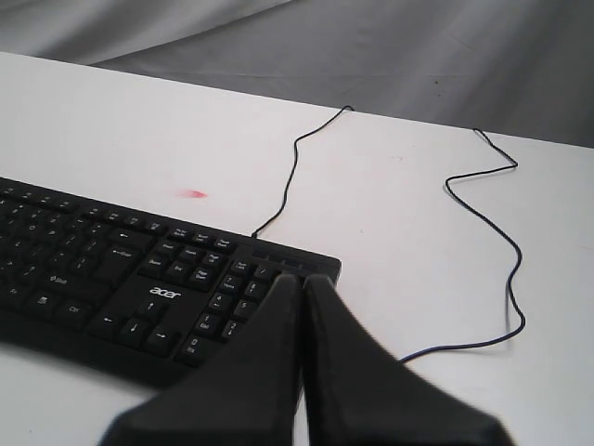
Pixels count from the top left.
sideways offset the keyboard near (x=128, y=293) vs gripper
(Unit: cm) 11.6 left
How far to the side of the end effector does the key near (x=72, y=313) lie in cm? 14.5 left
how far do I still have to push forward to be even with the keyboard near (x=128, y=293)
(Unit: cm) Digits only. 17.7
What's the remaining forward stroke to the key near (x=72, y=313) in cm? Digits only. 15.7
